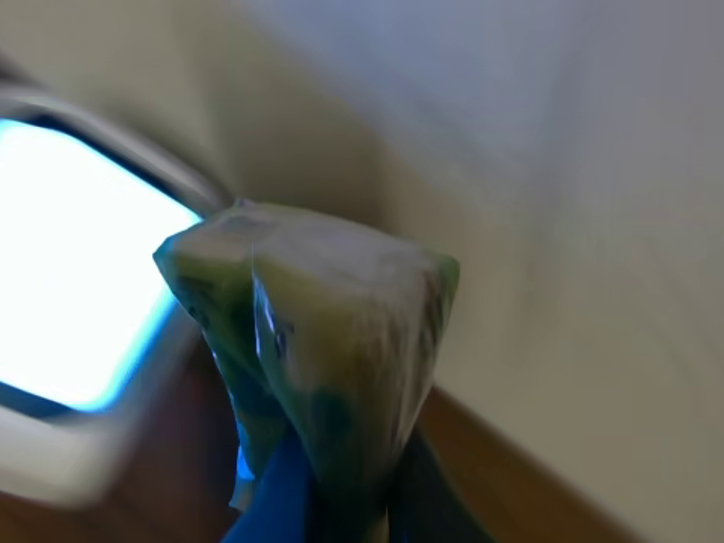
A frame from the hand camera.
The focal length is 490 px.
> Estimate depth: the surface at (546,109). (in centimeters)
16 cm from the camera.
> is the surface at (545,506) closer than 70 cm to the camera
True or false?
true
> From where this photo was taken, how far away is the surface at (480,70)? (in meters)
0.15 m or so.
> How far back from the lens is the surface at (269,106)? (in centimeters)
Somewhere near 19 cm.
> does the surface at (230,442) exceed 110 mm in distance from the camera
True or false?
true
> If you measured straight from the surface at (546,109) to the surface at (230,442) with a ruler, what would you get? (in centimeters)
About 20 cm apart.
